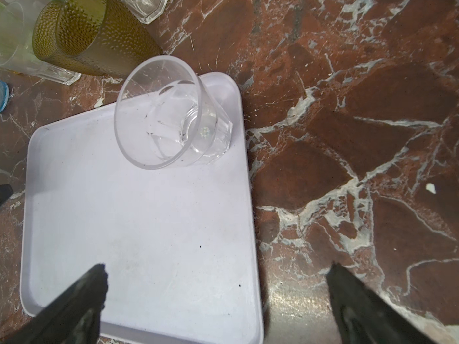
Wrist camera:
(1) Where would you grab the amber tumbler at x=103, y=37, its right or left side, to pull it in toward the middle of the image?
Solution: Right.
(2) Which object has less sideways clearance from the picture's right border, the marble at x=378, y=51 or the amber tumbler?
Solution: The marble.
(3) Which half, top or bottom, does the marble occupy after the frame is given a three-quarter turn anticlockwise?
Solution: Bottom.
